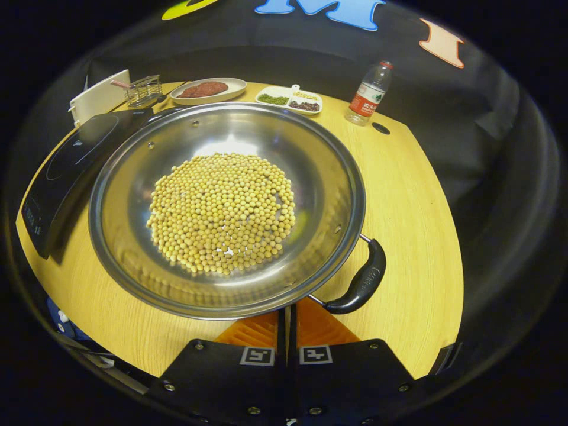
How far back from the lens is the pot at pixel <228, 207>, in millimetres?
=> 188 mm
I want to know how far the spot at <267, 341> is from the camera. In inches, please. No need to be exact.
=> 3 in
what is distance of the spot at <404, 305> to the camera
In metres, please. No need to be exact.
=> 0.17 m
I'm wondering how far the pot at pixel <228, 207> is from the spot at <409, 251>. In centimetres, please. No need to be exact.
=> 24 cm
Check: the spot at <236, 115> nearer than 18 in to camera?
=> Yes
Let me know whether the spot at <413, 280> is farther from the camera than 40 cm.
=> No
